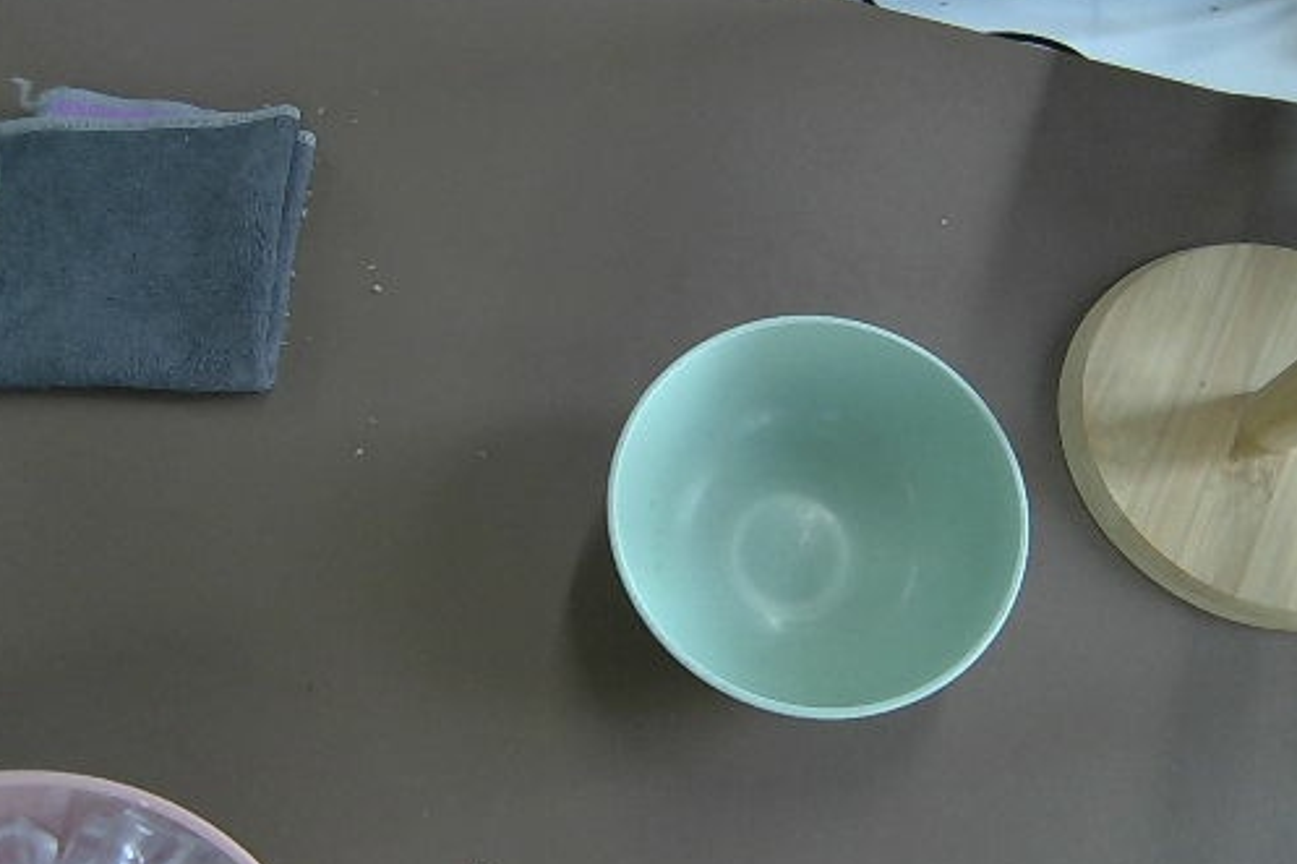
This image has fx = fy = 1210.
[request] How wide must the gripper open to fit around the green bowl?
[A] 7 cm [B] 13 cm [C] 25 cm
[reply] B
[request] Please tell me the depth of the green bowl as seen from the camera.
[A] 28 cm [B] 43 cm
[reply] B
